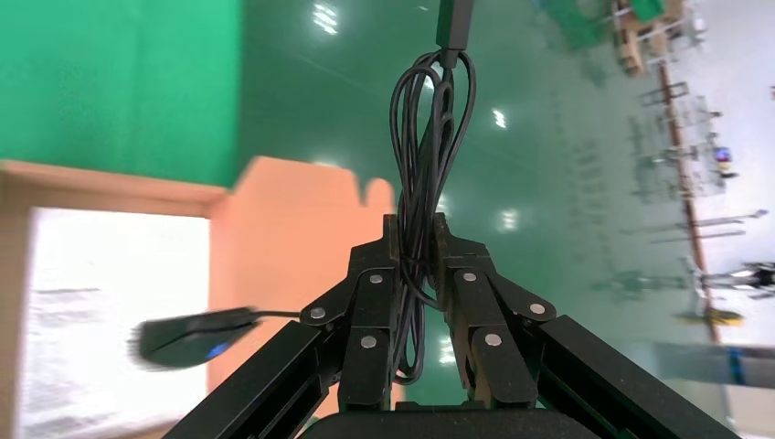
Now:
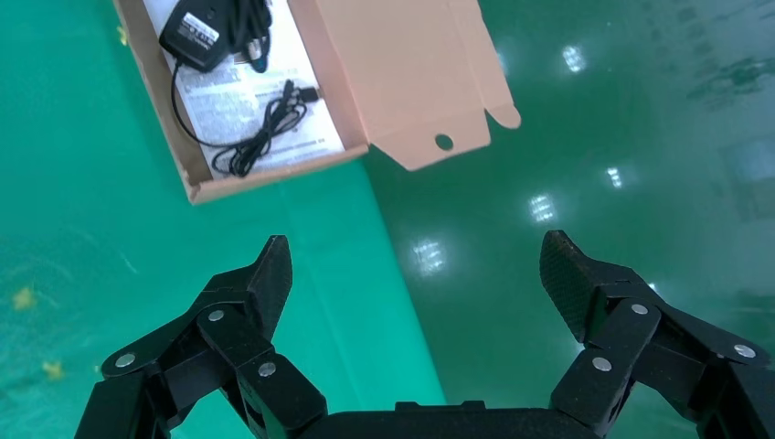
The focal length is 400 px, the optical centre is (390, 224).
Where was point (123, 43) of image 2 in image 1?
out of view
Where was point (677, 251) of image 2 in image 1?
out of view
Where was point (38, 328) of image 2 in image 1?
out of view
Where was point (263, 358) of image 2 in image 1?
on the gripper
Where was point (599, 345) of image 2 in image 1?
on the gripper
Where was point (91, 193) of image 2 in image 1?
out of view
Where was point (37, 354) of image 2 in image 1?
out of view
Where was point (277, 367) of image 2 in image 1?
on the gripper
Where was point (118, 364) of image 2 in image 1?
on the gripper
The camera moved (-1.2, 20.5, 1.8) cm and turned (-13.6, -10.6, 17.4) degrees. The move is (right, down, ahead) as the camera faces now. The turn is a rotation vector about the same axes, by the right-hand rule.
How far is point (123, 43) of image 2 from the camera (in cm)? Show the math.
Same point in image 1: out of view, so can't triangulate
Depth ≈ 36.2 cm
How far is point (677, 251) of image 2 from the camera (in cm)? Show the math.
Same point in image 1: out of view, so can't triangulate
Depth ≈ 68.1 cm
